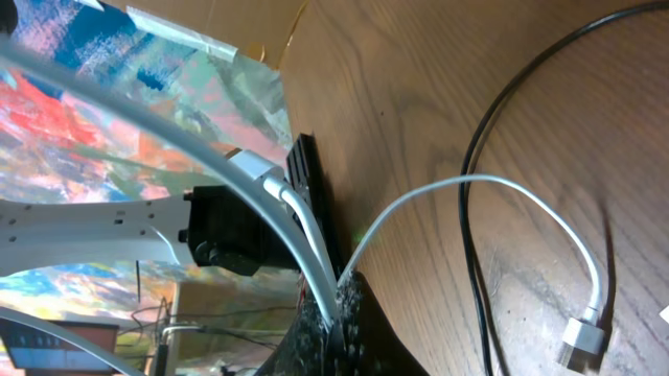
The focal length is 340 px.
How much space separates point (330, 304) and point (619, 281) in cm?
18.0

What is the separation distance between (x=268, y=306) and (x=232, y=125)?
105.3 cm

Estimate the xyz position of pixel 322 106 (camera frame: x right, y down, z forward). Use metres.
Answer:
(-0.015, -0.131, 0.552)

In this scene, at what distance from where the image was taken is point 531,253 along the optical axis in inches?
8.43

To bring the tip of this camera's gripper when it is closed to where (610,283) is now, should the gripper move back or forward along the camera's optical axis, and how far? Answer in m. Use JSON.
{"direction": "forward", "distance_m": 0.081}

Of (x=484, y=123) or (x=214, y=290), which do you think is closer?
(x=484, y=123)

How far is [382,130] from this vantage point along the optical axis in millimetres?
389

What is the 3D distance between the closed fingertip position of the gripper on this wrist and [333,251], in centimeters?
31.2

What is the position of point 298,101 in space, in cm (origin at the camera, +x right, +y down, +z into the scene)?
(-6.4, -16.4, 65.8)

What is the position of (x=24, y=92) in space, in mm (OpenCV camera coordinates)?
(-715, -220, 783)

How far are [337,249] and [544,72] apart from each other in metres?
0.273

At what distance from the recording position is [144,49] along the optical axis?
769 mm

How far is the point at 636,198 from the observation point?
17.4cm

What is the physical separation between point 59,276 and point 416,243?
1520 mm

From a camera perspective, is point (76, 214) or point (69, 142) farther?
point (69, 142)

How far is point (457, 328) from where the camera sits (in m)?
0.250

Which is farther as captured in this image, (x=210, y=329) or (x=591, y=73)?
(x=210, y=329)

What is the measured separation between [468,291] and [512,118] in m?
0.131

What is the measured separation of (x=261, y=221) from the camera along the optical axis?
0.373 m

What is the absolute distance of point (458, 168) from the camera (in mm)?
281

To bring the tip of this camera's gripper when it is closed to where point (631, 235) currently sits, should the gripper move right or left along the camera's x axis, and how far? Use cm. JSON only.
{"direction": "right", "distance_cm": 15.4}

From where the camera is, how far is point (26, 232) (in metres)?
0.308

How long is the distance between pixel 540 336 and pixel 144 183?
3.668 ft

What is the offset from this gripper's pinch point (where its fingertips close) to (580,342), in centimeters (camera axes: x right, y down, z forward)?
(13.5, 5.0, 8.7)

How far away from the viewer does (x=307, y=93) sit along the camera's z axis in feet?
2.037

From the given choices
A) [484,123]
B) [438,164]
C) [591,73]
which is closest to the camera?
[591,73]

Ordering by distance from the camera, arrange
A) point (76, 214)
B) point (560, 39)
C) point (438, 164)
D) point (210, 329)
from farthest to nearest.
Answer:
1. point (210, 329)
2. point (76, 214)
3. point (438, 164)
4. point (560, 39)
